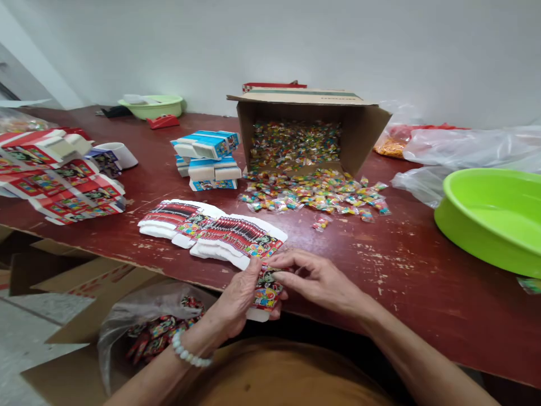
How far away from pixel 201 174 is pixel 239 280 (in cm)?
36.3

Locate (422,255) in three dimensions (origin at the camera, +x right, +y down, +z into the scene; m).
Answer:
(0.334, 0.154, 0.374)

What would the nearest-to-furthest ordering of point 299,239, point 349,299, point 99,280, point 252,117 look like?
1. point 349,299
2. point 299,239
3. point 252,117
4. point 99,280

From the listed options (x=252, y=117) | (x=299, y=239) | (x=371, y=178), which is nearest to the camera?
(x=299, y=239)

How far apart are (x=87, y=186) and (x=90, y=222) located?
0.539 feet

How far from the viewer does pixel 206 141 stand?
469 mm

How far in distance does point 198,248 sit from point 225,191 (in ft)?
0.85

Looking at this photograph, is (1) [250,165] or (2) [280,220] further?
(1) [250,165]

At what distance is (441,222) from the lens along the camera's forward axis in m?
0.41

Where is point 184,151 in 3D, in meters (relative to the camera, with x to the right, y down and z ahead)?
(-0.227, -0.183, 0.485)

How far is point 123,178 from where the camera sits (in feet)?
2.15

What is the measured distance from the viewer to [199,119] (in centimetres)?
119.2

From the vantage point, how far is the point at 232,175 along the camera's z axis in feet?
1.68

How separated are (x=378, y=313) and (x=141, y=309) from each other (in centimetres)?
79.4

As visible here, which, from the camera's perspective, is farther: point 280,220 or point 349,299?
point 280,220

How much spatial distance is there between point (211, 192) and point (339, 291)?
0.49 meters

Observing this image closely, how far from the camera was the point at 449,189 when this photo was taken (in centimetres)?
36.4

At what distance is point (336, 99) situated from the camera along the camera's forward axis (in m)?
0.51

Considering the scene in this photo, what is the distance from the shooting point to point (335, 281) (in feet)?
0.73

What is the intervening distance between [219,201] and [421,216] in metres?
0.57

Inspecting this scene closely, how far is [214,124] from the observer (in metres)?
1.07

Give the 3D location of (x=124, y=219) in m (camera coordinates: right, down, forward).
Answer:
(-0.384, 0.056, 0.497)

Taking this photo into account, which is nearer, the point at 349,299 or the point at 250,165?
the point at 349,299
